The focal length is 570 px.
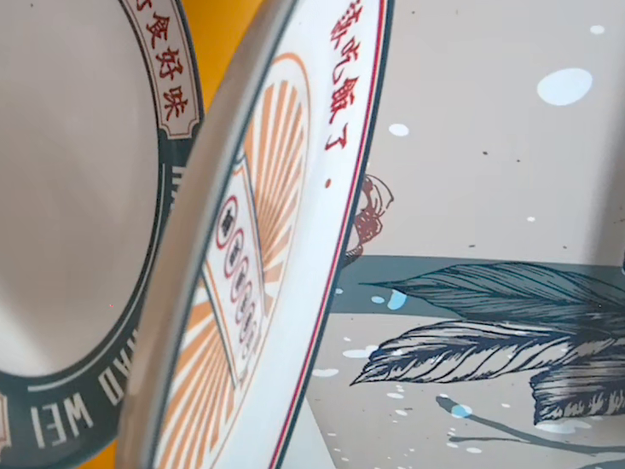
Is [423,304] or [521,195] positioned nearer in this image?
[521,195]

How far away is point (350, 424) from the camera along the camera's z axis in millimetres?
762

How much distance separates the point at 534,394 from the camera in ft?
2.050

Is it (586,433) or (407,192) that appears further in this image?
(586,433)

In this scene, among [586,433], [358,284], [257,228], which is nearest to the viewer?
[257,228]

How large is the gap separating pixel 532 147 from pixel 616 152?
39 millimetres

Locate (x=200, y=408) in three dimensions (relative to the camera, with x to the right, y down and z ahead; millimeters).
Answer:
(-29, 41, 149)

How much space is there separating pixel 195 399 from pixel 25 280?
0.055 m

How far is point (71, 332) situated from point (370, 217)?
312 mm

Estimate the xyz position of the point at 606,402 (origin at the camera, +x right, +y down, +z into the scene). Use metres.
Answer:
(0.228, 0.126, 0.609)

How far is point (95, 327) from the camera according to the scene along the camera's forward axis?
0.179 meters

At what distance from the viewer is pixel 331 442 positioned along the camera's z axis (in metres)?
0.817

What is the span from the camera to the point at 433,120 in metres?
0.378

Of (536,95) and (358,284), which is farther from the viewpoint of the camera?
(358,284)

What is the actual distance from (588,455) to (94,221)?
632 mm

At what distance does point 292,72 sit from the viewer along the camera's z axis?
13.8 centimetres

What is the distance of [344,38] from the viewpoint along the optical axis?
160 millimetres

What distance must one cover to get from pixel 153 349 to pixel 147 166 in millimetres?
143

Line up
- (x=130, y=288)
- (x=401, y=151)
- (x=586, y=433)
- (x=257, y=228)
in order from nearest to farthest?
(x=257, y=228) < (x=130, y=288) < (x=401, y=151) < (x=586, y=433)

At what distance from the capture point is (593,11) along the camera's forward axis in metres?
0.315

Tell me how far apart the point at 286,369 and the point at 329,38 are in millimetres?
109

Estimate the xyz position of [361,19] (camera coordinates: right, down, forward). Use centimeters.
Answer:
(1.2, -5.5, 16.5)

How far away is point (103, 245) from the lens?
185 mm
